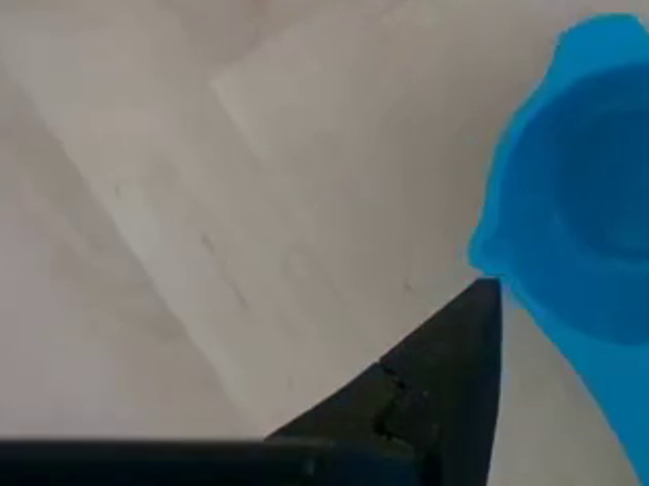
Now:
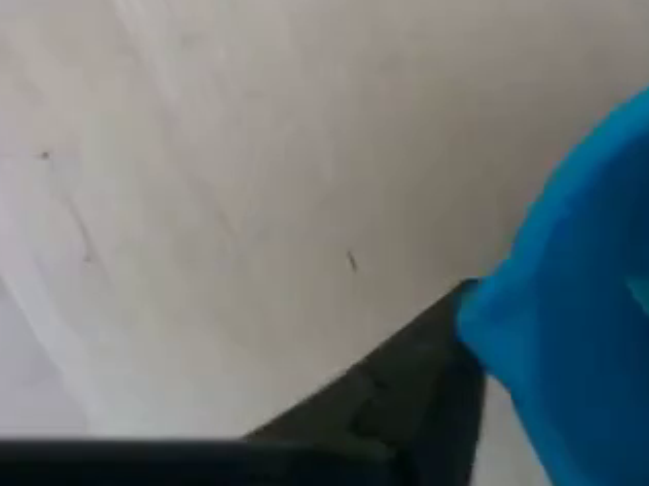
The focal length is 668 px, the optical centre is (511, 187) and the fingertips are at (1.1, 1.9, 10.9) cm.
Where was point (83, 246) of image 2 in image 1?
[234, 295]
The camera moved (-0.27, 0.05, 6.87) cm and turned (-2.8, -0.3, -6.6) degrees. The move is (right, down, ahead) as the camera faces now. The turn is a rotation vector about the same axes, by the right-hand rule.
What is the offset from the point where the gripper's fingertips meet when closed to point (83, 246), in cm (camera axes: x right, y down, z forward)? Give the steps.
In image 1: (234, 295)
Lens distortion: small
Without the rotation = (234, 295) rotated by (2.8, 0.3, 6.6) degrees = (231, 230)
Disparity in x = 231 - 83 = 148 px
Pixels from centre = 231 - 511 = -280 px
Depth = (focal length × move right - pixels from centre × move ahead) / disparity = (668 × (-0.27) - (-280) × 6.87) / 148 = (-180.36 - (-1923.6)) / 148 = 1743.24 / 148 = 11.8 cm
Right of the camera = (x - centre x) × depth / focal length = (83 - 511) × 11.8 / 668 = -7.6 cm
Down from the camera = (y - centre y) × depth / focal length = (246 - 187) × 11.8 / 668 = 1.0 cm
Offset = (right, down, depth) - fingertips = (-7.6, 1.0, 11.8) - (1.1, 1.9, 10.9) = (-8.7, -0.9, 0.9) cm
Would closing now pinch that exact spot? no
